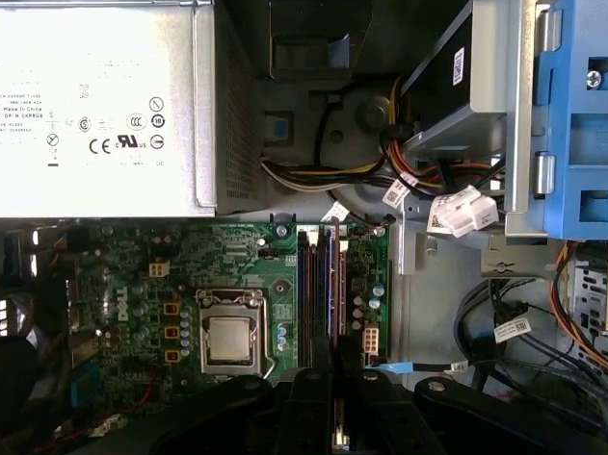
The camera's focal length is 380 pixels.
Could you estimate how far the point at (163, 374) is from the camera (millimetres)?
293
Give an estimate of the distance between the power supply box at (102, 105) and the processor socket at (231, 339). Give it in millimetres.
196
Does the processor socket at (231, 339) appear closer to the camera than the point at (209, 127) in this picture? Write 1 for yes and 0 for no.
0
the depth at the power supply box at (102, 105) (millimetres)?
139
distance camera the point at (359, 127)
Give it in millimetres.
288
